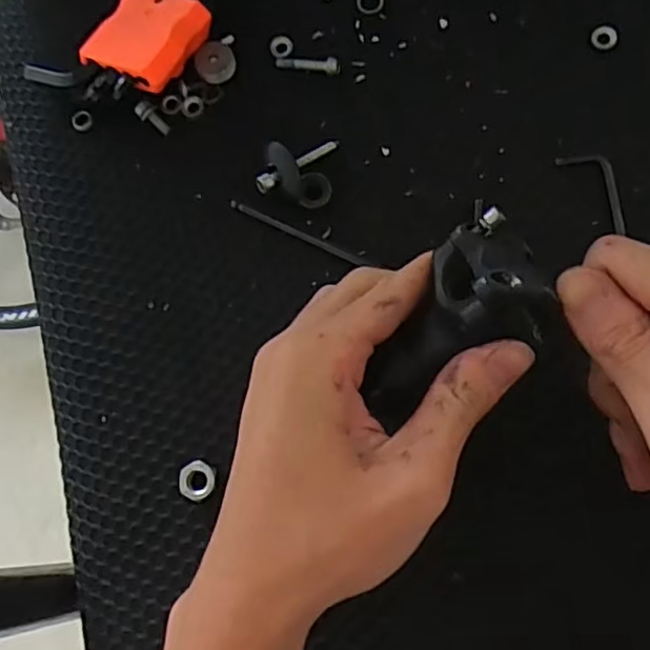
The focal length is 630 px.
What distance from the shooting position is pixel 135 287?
0.314 meters

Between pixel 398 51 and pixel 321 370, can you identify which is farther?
pixel 398 51

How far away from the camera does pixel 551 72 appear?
310 millimetres

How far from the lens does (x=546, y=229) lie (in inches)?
11.74

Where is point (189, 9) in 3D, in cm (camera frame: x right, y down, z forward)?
(-6.7, -15.6, 31.1)

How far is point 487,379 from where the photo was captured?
0.690 feet

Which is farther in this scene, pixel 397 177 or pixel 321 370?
pixel 397 177

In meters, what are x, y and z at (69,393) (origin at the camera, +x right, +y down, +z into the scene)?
(-0.127, 0.034, 0.313)

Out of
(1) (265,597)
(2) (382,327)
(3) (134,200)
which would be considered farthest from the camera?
(3) (134,200)

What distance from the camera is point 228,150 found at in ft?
1.056

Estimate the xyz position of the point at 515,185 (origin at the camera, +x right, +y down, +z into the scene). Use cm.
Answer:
(9.2, -6.7, 30.3)

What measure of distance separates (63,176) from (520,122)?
23.6cm

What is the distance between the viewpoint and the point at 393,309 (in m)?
0.217

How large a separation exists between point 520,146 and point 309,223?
109mm

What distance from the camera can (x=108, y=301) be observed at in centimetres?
31.4

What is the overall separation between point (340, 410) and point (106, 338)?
160mm

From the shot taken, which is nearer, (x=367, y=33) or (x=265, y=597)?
(x=265, y=597)

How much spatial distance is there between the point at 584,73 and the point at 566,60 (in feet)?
0.036

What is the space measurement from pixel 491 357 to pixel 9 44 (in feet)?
1.148

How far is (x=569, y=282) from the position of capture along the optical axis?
0.201 metres

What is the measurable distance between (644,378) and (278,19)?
263mm

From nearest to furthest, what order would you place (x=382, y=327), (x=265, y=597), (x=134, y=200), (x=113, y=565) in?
(x=265, y=597) → (x=382, y=327) → (x=113, y=565) → (x=134, y=200)

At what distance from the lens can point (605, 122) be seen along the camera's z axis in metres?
0.301
